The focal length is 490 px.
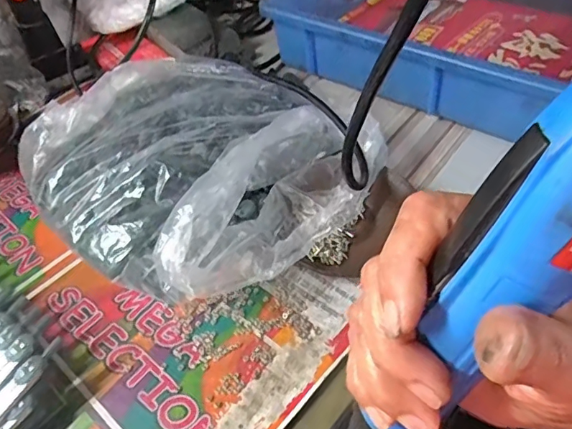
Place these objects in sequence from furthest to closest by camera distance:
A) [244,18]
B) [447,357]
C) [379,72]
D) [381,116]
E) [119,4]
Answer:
[244,18], [119,4], [381,116], [379,72], [447,357]

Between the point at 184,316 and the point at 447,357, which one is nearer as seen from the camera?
the point at 447,357

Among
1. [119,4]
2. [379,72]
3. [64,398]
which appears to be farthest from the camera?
[119,4]

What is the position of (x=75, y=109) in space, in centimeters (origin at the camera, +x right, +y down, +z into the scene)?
(-18.1, -9.0, 42.3)

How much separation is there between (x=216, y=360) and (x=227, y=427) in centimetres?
4.6

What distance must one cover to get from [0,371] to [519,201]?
32.0cm

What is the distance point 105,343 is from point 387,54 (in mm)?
277

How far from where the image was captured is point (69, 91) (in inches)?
22.95

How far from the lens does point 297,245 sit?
0.37 metres

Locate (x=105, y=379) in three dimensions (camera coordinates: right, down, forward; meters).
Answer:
(-0.122, 0.112, 0.333)

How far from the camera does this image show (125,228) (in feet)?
1.27

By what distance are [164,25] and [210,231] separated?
42.3cm

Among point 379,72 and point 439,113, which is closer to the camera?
point 379,72

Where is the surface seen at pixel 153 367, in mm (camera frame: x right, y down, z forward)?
(-91, 104, 337)

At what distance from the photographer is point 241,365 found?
330mm

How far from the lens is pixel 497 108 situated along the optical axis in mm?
442

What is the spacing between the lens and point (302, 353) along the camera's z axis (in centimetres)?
33.0

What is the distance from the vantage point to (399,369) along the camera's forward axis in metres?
0.16

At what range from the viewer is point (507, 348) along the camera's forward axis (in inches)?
4.66

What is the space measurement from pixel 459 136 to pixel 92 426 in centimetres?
39.6

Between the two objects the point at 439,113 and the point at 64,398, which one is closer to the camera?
the point at 64,398

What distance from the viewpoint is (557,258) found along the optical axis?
0.423 feet

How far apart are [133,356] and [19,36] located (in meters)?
0.47
